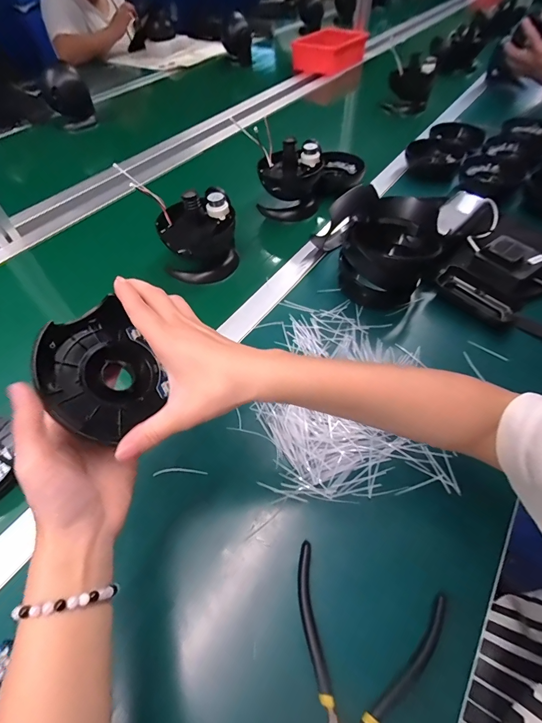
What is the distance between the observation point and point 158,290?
0.894 feet

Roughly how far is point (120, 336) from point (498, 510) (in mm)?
375

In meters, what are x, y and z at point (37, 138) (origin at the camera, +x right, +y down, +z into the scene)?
(-0.695, -0.665, 1.033)

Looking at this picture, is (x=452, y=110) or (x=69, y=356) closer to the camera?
(x=69, y=356)

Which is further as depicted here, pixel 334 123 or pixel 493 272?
pixel 334 123

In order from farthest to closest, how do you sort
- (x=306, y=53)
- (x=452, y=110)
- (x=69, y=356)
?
(x=452, y=110) > (x=306, y=53) > (x=69, y=356)

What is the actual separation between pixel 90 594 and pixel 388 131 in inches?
64.91

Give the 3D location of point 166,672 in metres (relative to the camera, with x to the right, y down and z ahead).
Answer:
(-0.096, 0.287, 0.320)

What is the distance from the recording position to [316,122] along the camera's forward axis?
147.5cm

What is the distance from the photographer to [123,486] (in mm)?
241

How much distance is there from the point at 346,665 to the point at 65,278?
0.78 metres

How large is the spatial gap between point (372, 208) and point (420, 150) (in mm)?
393

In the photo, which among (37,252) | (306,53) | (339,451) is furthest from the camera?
(306,53)

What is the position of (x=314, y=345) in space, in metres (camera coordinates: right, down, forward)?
(0.057, -0.021, 0.457)

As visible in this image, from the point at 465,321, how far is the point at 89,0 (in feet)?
6.16

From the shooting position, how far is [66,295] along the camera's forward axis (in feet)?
2.42

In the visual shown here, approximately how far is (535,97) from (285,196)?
95.5 cm

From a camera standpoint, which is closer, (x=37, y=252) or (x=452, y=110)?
(x=37, y=252)

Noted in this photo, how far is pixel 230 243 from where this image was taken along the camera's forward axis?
1.895 ft

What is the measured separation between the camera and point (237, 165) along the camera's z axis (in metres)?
0.83

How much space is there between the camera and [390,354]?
1.448ft

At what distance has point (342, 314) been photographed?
487mm

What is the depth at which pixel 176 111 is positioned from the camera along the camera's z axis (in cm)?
155.1
